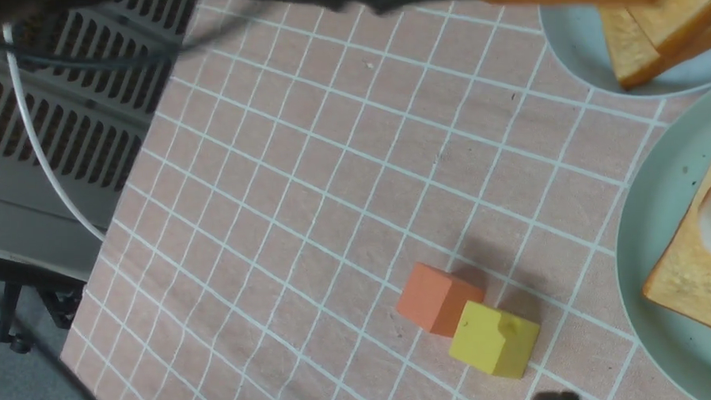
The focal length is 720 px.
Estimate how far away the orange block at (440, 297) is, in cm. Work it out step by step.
Actual size ~ 3.7 cm
Edge pixels: (426, 329), (452, 274)
Size in the image = sqrt((452 - 426)**2 + (329 - 274)**2) = 61 px
Depth = focal length * actual size / size in the image = 720 * 3.7 / 61 = 43.7 cm
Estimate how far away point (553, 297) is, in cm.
43.3
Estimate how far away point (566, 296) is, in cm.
42.7
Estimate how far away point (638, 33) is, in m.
0.410
